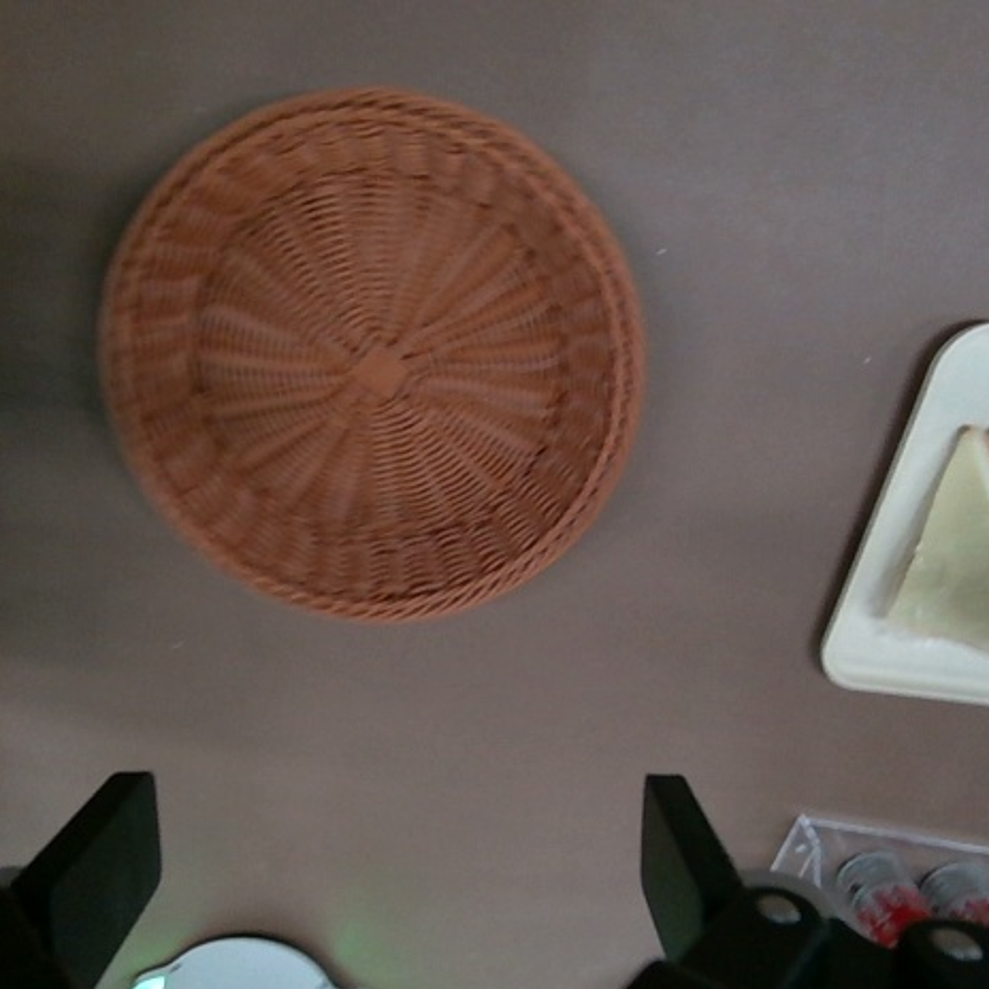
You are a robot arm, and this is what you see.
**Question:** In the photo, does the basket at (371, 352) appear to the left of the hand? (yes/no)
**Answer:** yes

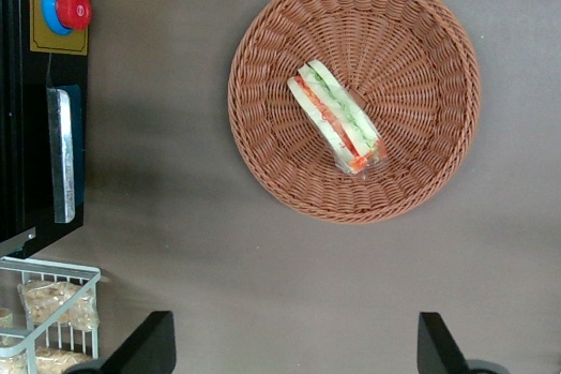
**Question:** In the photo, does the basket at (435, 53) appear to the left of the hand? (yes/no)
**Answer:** no

